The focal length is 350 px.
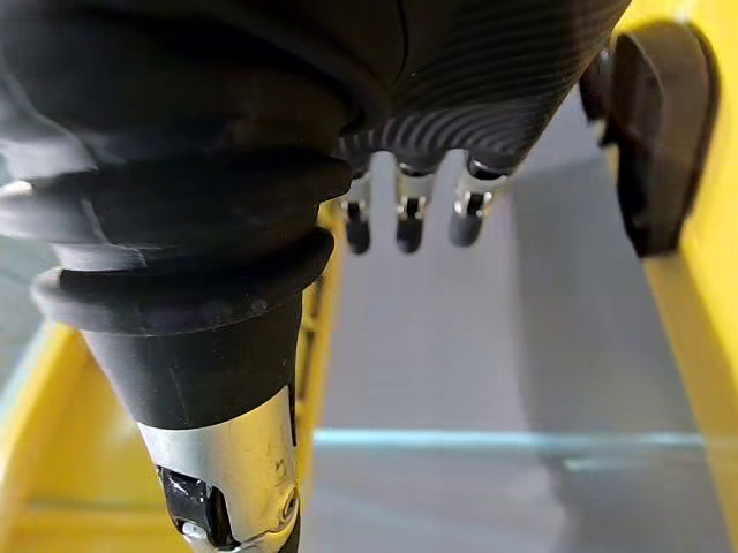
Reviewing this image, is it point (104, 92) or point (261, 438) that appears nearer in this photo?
point (104, 92)

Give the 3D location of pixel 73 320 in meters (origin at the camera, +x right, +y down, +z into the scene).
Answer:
(-0.054, 0.005, 0.066)

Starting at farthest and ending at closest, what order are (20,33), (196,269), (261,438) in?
(261,438), (196,269), (20,33)

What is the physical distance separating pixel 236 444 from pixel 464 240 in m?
0.143

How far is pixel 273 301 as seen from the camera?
70 mm

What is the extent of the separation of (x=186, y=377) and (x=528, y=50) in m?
0.105

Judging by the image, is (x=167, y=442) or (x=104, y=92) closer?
(x=104, y=92)

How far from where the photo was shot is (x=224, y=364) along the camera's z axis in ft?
0.261

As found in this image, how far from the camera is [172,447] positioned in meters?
0.090

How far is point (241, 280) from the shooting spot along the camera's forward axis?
67mm

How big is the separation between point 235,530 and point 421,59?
13.2 cm

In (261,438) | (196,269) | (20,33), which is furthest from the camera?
(261,438)

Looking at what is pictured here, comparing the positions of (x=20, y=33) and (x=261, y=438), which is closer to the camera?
(x=20, y=33)

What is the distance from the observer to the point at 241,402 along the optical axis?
8.7 centimetres

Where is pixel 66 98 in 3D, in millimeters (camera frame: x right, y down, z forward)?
(-37, -24, 44)

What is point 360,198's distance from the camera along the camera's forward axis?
0.541ft

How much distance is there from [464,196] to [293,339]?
0.368 ft

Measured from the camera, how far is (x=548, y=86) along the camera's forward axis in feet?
0.285

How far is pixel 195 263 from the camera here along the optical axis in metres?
0.065

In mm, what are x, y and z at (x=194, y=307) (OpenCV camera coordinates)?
(-31, 3, 65)

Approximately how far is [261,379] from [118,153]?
0.186ft

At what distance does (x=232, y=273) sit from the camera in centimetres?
6.7

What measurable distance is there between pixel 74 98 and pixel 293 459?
0.103 m
